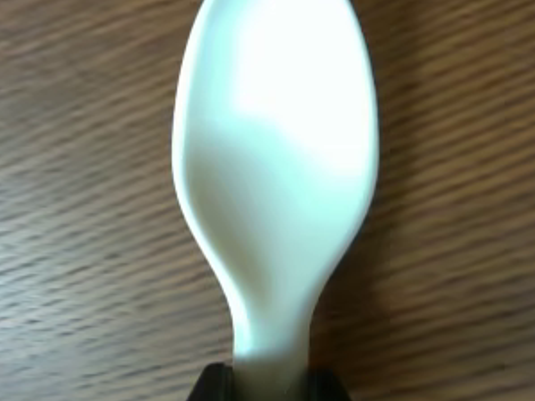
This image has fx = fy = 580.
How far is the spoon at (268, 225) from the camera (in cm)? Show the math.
Real span ≈ 2.8 cm
Edge pixels: (190, 225), (358, 225)
Span in the image = 358 - 190 = 168 px
Depth = focal length * real span / span in the image = 580 * 2.8 / 168 = 9.7 cm
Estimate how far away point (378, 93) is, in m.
0.104
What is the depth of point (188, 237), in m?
0.112
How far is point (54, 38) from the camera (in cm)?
11.8
